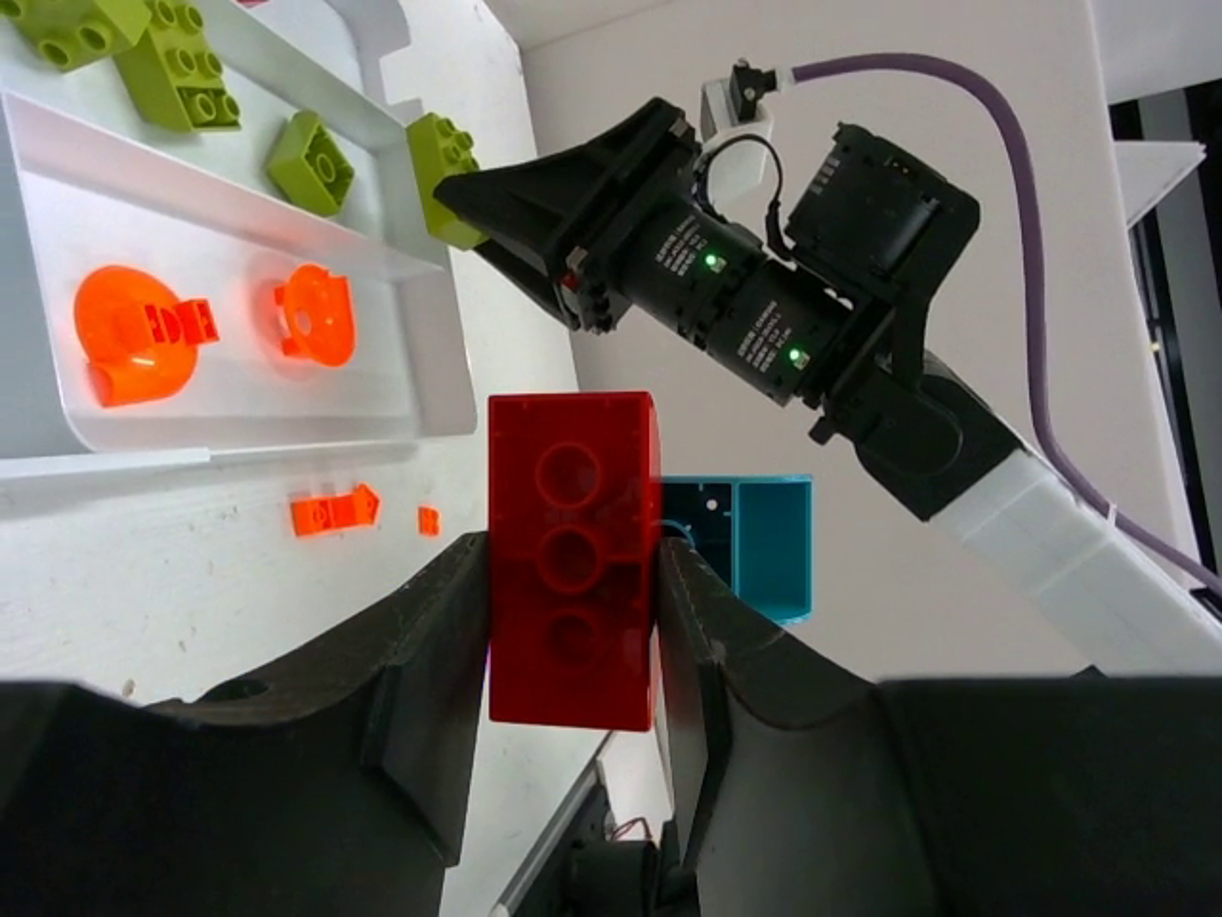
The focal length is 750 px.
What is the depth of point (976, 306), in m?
0.732
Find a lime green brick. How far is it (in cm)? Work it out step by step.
Position in the image: (172, 71)
Edges: (128, 89), (215, 54)
Apparent span = sqrt((215 - 128)^2 + (89 - 54)^2) = 94 px
Real span: about 3.6 cm
Distance from the camera = focal length * real span / apparent span = 750 * 3.6 / 94 = 28.7 cm
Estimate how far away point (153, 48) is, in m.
0.267
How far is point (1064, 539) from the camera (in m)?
0.354
